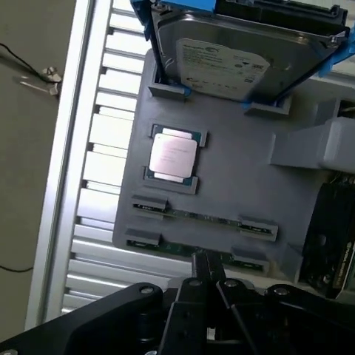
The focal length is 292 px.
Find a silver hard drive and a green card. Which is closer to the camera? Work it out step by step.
Silver hard drive: at (242, 63), depth ~ 18.7 cm
Green card: at (341, 237), depth ~ 23.1 cm
Depths: 18.7 < 23.1
Answer: silver hard drive
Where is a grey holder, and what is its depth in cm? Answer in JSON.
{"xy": [242, 178], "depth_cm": 29.7}
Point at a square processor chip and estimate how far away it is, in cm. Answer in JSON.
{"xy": [172, 154], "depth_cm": 28.3}
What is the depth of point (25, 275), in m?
1.197
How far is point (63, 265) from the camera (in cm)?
31.5
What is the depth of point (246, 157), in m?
0.295
